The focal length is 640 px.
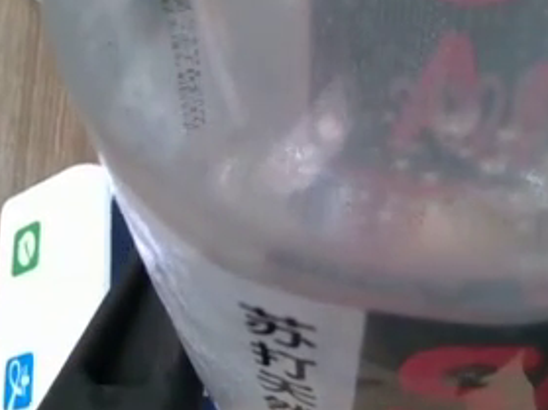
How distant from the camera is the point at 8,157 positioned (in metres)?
0.25

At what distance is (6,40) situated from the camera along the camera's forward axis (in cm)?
26.4

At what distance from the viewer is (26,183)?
249 mm

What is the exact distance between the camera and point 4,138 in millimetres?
249

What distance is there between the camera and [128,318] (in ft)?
0.30

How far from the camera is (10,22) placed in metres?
0.27

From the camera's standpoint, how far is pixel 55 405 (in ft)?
0.26

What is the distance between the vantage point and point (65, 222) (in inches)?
8.06

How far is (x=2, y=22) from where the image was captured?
265mm
